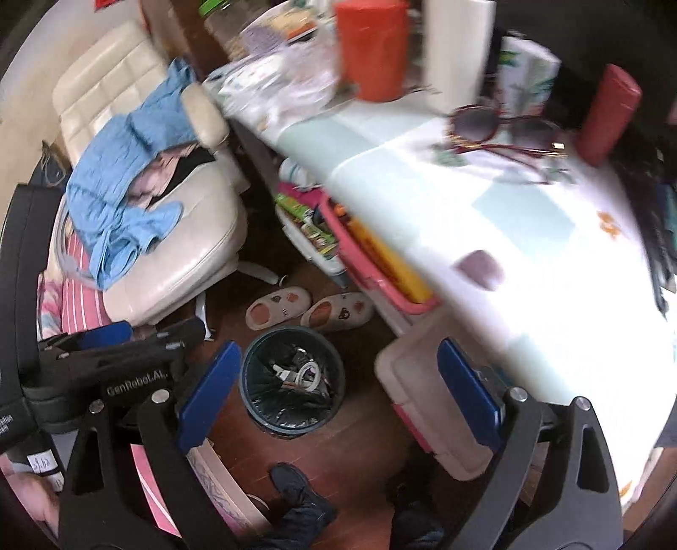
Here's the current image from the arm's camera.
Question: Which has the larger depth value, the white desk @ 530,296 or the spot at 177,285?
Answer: The spot at 177,285 is the farther one.

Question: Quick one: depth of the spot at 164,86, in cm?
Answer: Somewhere near 51.8 cm.

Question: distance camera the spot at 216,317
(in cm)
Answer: Its depth is about 97.7 cm.

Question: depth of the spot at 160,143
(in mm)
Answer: Depth: 554 mm.

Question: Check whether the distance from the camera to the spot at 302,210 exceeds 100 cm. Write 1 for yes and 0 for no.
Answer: 0

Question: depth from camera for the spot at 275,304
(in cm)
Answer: It's 90.4 cm away.

